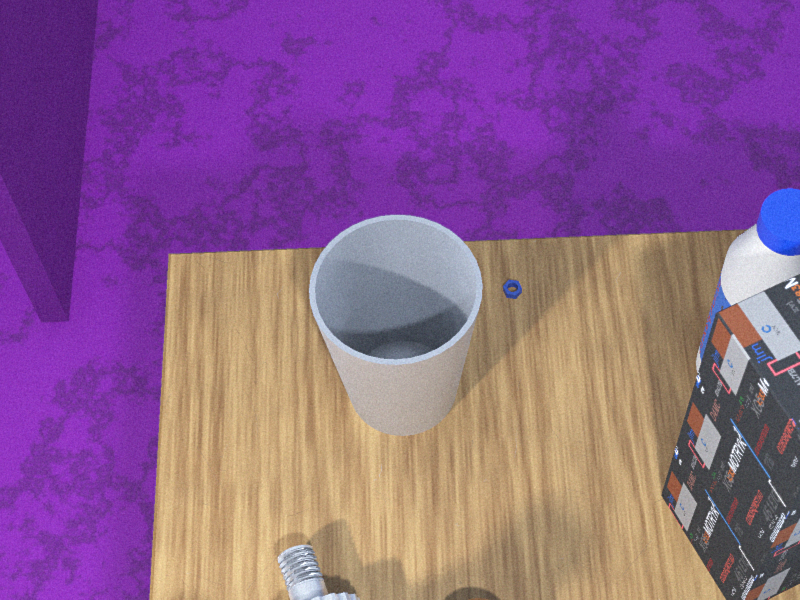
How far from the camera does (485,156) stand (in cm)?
204.6

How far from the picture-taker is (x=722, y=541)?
0.756m

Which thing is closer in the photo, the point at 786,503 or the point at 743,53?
the point at 786,503

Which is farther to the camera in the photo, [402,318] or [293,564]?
[402,318]

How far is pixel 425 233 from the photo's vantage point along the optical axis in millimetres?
785

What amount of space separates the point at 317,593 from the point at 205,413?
0.140 metres

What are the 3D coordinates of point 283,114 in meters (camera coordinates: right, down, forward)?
(-0.161, -0.256, 2.092)

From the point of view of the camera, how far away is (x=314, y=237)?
1991mm

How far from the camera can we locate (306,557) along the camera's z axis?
2.546 feet

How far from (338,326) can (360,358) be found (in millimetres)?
75

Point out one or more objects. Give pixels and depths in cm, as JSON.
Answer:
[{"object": "nut", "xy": [514, 285], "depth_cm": 88.5}]

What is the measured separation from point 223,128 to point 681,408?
4.381 feet

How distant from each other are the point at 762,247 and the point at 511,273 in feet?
0.635

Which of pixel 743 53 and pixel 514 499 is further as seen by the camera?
pixel 743 53

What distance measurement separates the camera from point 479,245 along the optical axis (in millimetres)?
902

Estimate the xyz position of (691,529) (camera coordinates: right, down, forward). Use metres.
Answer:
(0.153, 0.120, 0.794)

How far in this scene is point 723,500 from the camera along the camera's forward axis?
0.730 meters

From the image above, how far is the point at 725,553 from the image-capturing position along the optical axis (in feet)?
2.491
